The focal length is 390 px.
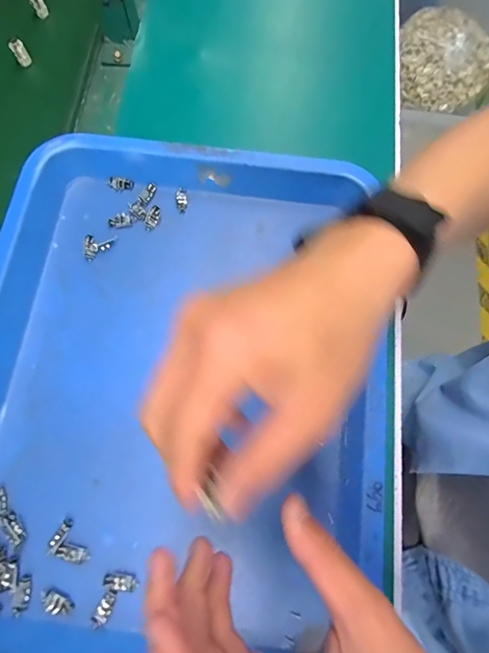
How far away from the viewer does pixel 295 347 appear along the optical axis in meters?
0.157

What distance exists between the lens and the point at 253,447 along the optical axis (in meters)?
0.168

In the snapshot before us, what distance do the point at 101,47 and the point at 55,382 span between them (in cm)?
39.4

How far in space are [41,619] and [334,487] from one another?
0.793 feet

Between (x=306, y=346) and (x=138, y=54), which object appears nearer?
(x=306, y=346)

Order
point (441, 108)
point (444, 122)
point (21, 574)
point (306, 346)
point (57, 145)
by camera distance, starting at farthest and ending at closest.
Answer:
point (441, 108) > point (444, 122) > point (57, 145) > point (21, 574) > point (306, 346)

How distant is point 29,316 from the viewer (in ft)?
1.153

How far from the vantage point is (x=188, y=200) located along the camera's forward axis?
1.276ft

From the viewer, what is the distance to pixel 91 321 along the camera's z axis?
0.354 m

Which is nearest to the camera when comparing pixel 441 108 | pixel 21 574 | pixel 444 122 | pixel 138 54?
pixel 21 574

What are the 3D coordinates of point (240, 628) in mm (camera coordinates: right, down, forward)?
(-3, 223, 285)

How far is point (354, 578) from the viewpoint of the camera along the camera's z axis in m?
0.178

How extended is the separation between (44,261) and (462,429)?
1.321 ft

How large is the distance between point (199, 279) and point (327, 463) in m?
0.205

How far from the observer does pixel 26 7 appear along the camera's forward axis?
0.470 meters

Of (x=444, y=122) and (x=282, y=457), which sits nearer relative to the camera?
(x=282, y=457)

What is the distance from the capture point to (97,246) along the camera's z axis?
1.209ft

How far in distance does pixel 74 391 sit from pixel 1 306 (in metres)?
0.098

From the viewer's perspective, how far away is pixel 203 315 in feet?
0.538

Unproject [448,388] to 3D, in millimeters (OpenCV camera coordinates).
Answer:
(188, 58, 356)

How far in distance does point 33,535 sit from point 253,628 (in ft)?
0.599

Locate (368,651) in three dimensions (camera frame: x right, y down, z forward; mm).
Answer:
(51, 134, 160)
